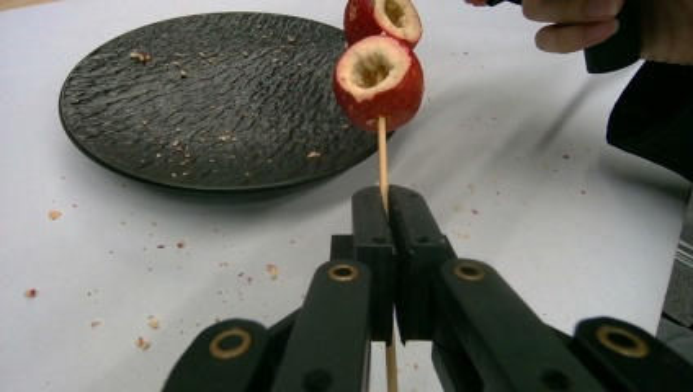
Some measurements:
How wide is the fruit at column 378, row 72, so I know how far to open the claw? 2.6 centimetres
